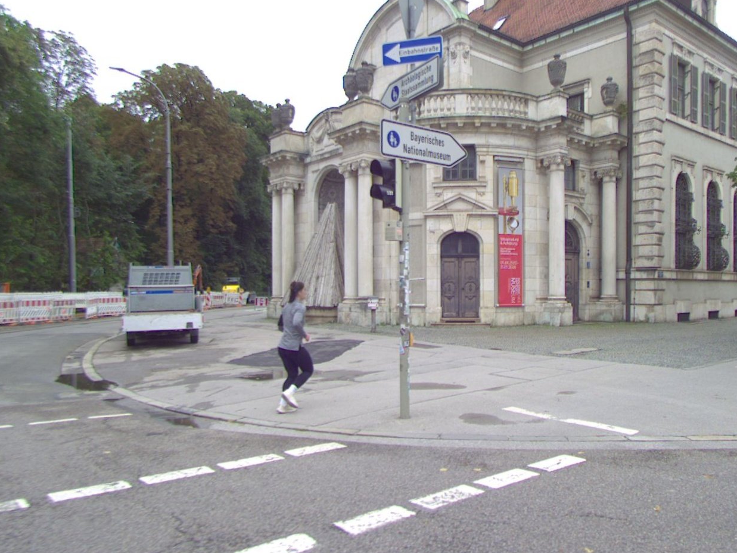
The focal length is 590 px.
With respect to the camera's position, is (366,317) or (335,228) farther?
(335,228)

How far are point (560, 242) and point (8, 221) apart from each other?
122 feet

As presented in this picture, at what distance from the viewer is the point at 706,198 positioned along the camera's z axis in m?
25.3

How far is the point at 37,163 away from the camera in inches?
1450

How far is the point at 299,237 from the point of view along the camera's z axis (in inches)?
1074

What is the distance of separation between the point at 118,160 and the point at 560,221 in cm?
3833

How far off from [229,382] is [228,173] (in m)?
49.3

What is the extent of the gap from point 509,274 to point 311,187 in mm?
9935

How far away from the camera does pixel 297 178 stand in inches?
1060

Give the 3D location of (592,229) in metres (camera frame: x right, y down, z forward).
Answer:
(9.24, -1.86, 23.91)

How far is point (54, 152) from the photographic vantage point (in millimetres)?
43455

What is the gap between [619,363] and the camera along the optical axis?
11.6 m

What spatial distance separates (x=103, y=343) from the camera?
18.4 metres

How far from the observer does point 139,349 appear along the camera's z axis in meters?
16.6

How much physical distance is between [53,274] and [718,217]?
3970cm

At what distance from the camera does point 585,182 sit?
77.4 ft

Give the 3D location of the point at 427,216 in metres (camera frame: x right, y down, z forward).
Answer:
(2.17, -2.08, 21.38)

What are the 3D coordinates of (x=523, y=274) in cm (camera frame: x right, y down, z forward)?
(566, -8, 2129)

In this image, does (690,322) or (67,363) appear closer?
(67,363)

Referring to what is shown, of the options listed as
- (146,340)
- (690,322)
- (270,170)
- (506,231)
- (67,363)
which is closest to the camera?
(67,363)

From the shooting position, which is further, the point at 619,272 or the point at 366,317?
the point at 619,272

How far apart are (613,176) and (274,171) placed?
1465 cm

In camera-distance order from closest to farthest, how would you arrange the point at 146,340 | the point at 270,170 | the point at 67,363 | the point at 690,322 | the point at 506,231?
1. the point at 67,363
2. the point at 146,340
3. the point at 506,231
4. the point at 690,322
5. the point at 270,170
